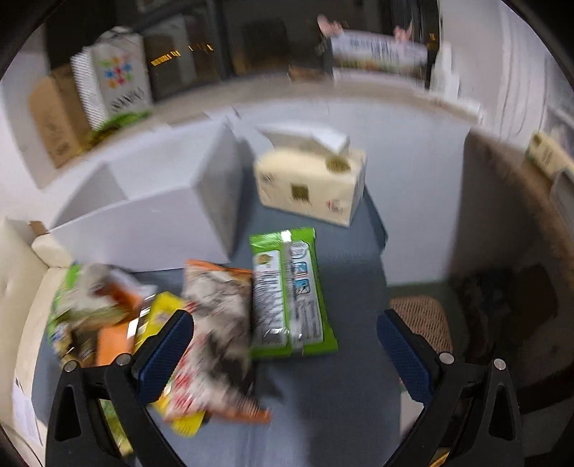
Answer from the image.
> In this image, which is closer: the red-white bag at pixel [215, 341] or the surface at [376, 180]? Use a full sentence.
Between the red-white bag at pixel [215, 341] and the surface at [376, 180], the lens is nearest to the red-white bag at pixel [215, 341].
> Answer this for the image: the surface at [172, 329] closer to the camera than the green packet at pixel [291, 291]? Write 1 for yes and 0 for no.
1
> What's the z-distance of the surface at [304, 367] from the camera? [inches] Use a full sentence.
The camera is separated from the surface at [304, 367] by 7.1 in.
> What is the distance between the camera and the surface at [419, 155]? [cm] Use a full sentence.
The depth of the surface at [419, 155] is 34.9 cm.
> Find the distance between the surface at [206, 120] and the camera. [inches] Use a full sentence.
Seen from the camera, the surface at [206, 120] lies at a depth of 13.1 in.
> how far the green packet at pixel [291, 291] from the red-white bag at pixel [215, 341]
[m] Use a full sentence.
The actual distance between the green packet at pixel [291, 291] and the red-white bag at pixel [215, 341] is close to 0.087 m.
